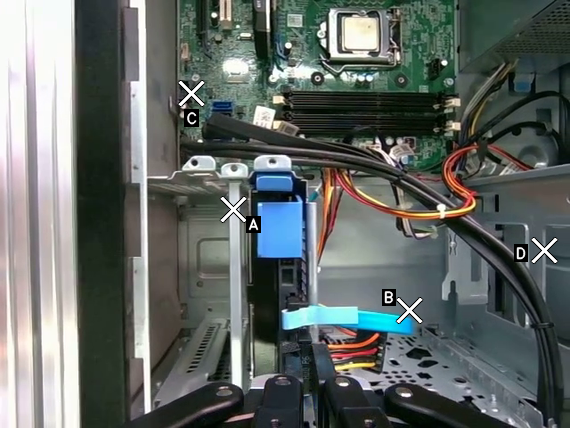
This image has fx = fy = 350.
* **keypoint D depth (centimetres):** 21.5
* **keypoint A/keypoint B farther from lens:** keypoint B
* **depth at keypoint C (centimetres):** 30.0
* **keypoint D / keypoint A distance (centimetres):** 19.2
